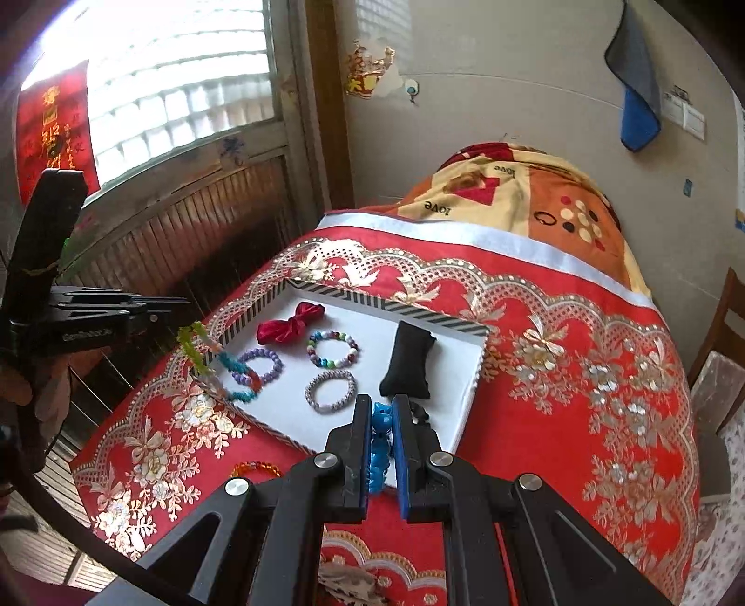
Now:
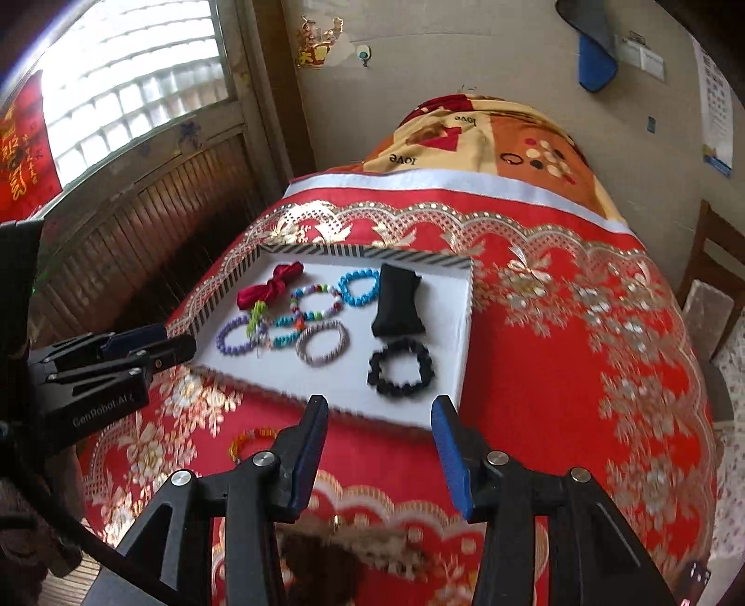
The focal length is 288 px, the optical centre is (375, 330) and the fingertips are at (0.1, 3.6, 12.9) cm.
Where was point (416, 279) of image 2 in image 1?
[430, 340]
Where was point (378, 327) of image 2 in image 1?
[386, 385]
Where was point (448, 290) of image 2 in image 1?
[460, 354]
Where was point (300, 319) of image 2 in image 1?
[314, 363]
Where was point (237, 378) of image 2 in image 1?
[246, 411]
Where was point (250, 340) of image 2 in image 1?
[264, 375]
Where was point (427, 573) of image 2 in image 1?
out of view
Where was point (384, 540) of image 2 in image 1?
[355, 581]
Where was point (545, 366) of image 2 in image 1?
[539, 444]
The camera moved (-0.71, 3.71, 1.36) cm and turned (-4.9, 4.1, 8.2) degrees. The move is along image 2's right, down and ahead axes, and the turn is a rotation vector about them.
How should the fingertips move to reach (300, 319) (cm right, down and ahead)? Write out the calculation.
Match in image 1: (314, 363)
Lens distortion: small
With the camera's turn undone = (314, 363) rotated by (4.9, -4.1, -8.2) degrees = (296, 349)
Parallax in y = 349 - 319 = 30 px
Pixels from centre = 349 - 330 = 19 px
Depth = (focal length * move down - pixels from centre * move ahead) / parallax = (288 * 3.71 - 19 * 1.36) / 30 = (1068.48 - 25.84) / 30 = 1042.64 / 30 = 34.8 cm
Right of the camera ≈ -9.2 cm
Down from the camera ≈ -1.5 cm
From the fingertips = (right, down, depth) - fingertips = (-9.2, -1.5, 34.8) - (0.1, 3.6, 12.9) = (-9.3, -5.1, 21.9) cm
Is that point where the fingertips would close? no
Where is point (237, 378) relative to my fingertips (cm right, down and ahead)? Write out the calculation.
Match in image 1: (246, 411)
Lens distortion: too large to triangulate
Estimated depth ≈ 25.4 cm
Right of the camera ≈ -13.3 cm
Down from the camera ≈ 4.6 cm
From the fingertips = (right, down, depth) - fingertips = (-13.3, 4.6, 25.4) - (0.1, 3.6, 12.9) = (-13.4, 1.0, 12.5) cm
Is that point where the fingertips would close? no
